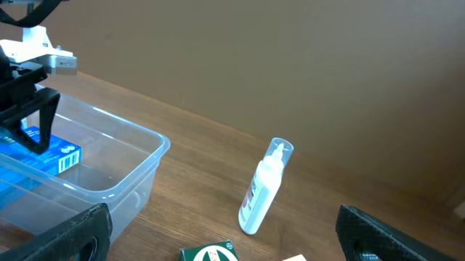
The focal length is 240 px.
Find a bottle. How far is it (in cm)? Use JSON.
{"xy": [264, 188], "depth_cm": 29.7}
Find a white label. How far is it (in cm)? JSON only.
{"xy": [249, 202], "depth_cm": 32.3}
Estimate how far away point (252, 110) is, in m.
0.608
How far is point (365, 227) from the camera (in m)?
0.078
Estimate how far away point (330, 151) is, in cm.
61.6
